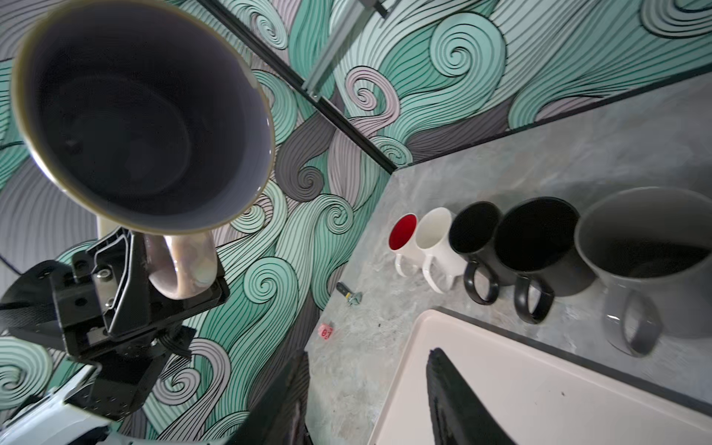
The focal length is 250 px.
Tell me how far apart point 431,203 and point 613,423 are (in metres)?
0.458

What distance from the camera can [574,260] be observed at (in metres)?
0.238

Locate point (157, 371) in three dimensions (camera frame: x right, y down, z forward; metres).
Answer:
(-0.230, 0.157, 0.275)

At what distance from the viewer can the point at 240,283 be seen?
0.723 meters

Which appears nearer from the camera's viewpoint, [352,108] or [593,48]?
[593,48]

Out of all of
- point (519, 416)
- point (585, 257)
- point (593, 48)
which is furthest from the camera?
point (593, 48)

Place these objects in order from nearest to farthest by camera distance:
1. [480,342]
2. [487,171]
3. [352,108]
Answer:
[480,342]
[487,171]
[352,108]

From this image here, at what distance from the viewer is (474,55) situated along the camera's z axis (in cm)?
48.7

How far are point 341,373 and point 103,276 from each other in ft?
1.632

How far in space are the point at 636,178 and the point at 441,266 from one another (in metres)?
0.269

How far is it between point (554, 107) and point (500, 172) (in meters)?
0.152

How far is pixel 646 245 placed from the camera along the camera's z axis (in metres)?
0.245

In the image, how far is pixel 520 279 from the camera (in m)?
0.267

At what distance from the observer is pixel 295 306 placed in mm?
797

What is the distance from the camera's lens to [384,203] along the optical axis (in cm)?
83.7

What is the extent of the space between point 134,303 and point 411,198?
2.073 ft

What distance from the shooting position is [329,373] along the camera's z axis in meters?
0.593

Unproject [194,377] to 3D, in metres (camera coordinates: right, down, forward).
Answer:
(-0.455, 0.395, 0.663)

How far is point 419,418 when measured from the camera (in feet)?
1.200

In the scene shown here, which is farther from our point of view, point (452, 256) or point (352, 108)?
point (352, 108)

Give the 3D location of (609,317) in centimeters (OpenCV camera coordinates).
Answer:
(19.0, 7.3, 19.6)

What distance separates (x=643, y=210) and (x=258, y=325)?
0.826m

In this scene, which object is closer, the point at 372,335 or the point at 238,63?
the point at 238,63
